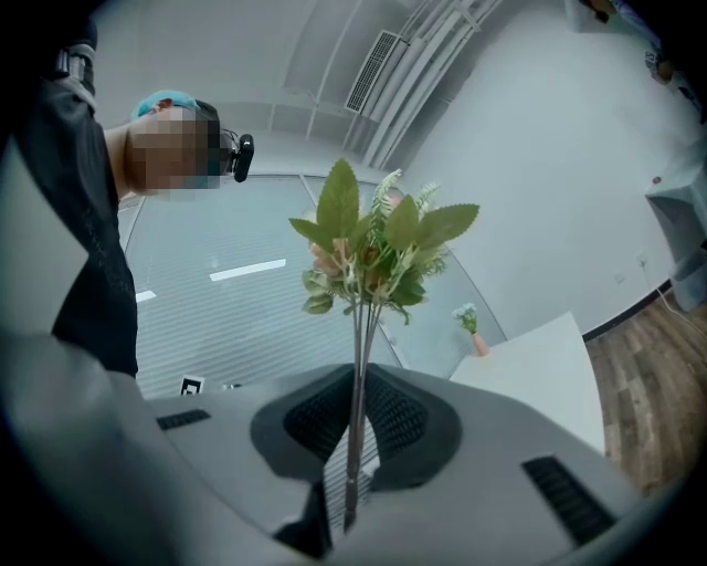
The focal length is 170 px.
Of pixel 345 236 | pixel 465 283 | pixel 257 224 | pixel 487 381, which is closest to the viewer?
pixel 345 236

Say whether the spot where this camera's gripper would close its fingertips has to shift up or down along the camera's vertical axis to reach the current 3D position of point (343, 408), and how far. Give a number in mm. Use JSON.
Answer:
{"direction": "down", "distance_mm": 21}

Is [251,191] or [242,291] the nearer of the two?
[242,291]

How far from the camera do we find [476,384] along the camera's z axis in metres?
0.541

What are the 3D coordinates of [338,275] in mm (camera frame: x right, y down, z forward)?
(-11, -3, 115)

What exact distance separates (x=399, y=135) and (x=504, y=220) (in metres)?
1.413

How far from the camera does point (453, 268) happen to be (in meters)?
1.402

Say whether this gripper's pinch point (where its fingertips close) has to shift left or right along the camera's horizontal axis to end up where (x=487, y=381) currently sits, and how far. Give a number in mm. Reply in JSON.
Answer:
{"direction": "right", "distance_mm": 541}

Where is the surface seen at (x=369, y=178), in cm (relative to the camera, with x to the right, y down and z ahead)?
(16.0, -111.3, 164.8)

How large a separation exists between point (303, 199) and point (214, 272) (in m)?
0.751

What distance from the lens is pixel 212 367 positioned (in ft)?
1.347

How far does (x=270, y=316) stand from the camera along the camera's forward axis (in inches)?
23.49

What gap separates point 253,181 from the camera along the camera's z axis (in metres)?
0.958

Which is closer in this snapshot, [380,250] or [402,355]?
[380,250]

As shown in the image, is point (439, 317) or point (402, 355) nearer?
point (402, 355)

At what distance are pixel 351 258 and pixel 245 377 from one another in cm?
59.0

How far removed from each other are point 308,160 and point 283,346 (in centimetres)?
161.4

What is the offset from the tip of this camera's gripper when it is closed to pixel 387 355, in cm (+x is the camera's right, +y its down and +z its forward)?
(15.0, 27.8, 58.9)

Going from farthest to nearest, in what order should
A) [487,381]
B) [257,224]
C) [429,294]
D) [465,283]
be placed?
[465,283]
[429,294]
[257,224]
[487,381]

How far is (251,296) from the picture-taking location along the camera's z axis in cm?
60.1

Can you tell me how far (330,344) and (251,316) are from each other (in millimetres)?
326

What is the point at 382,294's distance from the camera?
11.2 cm

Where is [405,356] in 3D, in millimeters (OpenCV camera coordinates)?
(241, 357, 730)

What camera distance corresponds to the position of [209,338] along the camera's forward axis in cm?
45.0

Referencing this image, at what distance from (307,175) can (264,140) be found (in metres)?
0.795

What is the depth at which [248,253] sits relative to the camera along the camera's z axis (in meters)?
0.689

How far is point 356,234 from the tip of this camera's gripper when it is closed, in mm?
84
